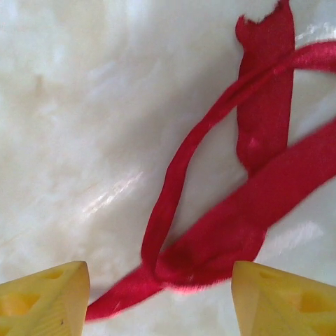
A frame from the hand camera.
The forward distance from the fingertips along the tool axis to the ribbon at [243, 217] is 1 in.
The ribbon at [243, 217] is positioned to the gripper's right.
